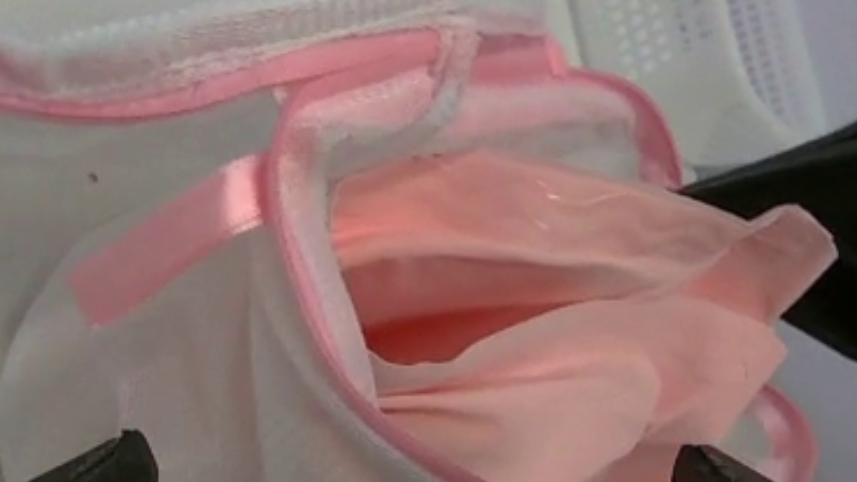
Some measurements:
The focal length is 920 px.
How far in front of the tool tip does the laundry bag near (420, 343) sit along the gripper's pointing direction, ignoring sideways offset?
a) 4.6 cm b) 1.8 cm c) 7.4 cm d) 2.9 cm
a
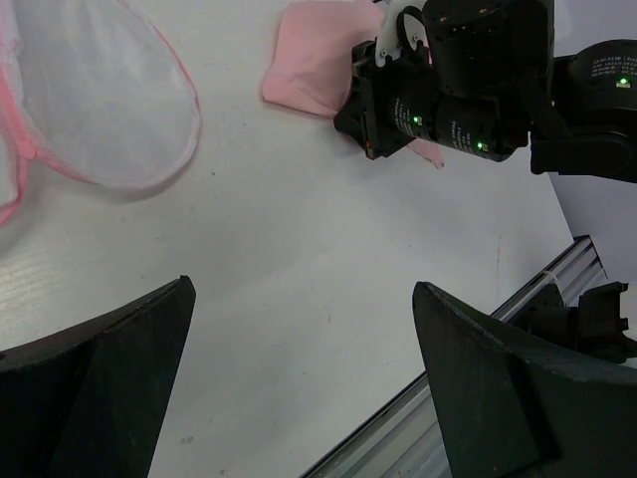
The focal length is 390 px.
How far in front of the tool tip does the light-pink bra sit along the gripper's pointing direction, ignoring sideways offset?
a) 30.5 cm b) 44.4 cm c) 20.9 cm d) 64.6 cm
c
